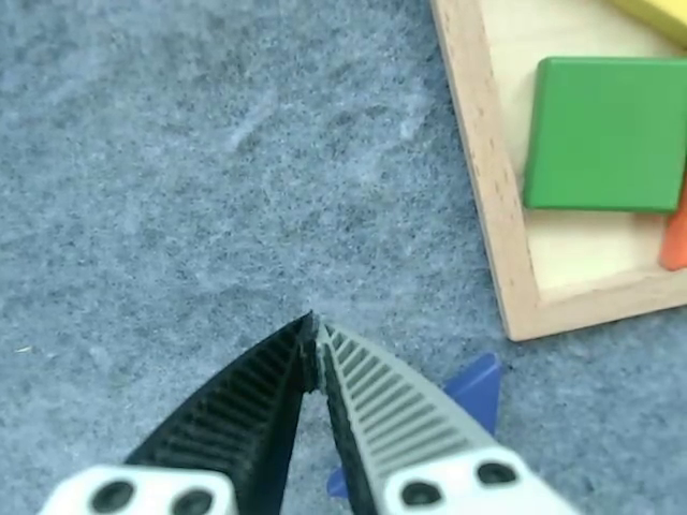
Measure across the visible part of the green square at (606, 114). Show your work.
True size ≈ 3.5 cm
Edges: (603, 209), (608, 58)
Size in the image = √((608 - 603)² + (209 - 58)²) = 151 px
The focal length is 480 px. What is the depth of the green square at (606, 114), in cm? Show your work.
Distance = focal length × true size / size in the image = 480 × 3.5 / 151 = 11.1 cm
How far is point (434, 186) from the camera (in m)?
0.130
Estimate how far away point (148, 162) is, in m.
0.134
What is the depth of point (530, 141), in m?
0.119
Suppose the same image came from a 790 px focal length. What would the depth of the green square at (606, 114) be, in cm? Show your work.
Distance = focal length × true size / size in the image = 790 × 3.5 / 151 = 18.3 cm
